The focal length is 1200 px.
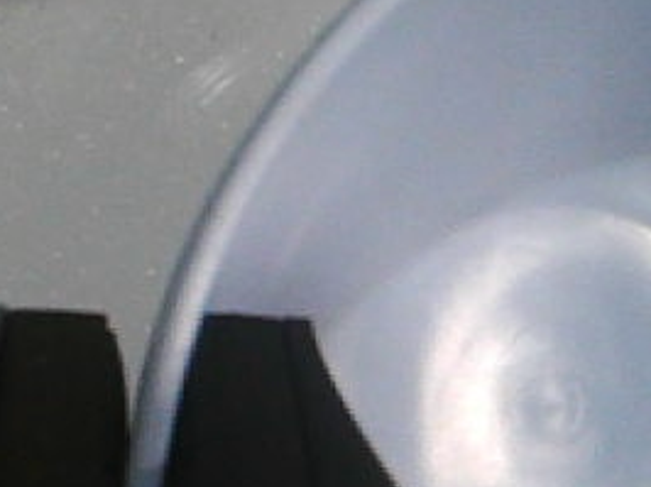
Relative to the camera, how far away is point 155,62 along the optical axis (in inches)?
6.45

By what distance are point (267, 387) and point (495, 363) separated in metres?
0.073

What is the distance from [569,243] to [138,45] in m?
0.066

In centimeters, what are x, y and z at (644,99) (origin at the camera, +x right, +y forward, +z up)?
(4.1, 16.4, 1.9)

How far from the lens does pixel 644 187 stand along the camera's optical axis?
175 mm

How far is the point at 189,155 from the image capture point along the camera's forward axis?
166mm

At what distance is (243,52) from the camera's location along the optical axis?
16.7cm

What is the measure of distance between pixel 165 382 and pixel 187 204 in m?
0.063

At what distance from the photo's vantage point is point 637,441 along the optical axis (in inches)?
7.23

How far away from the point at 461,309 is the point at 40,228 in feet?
0.195

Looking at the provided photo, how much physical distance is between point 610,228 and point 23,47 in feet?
0.281

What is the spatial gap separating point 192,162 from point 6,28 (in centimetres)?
3.2

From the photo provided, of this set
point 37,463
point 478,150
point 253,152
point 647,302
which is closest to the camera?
point 37,463

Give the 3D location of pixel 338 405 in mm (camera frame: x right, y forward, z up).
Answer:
(1, 108, -14)

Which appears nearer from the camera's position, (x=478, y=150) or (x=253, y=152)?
(x=253, y=152)

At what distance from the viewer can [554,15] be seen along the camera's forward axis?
5.67 inches

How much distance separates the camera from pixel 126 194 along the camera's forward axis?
0.164 metres

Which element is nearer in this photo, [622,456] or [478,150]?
[478,150]

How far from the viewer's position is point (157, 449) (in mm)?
102

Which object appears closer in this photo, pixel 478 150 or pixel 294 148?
pixel 294 148

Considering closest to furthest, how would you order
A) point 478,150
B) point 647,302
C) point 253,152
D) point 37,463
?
1. point 37,463
2. point 253,152
3. point 478,150
4. point 647,302

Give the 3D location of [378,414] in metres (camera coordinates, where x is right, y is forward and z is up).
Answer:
(0.007, 0.170, -0.023)

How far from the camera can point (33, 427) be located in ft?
0.314
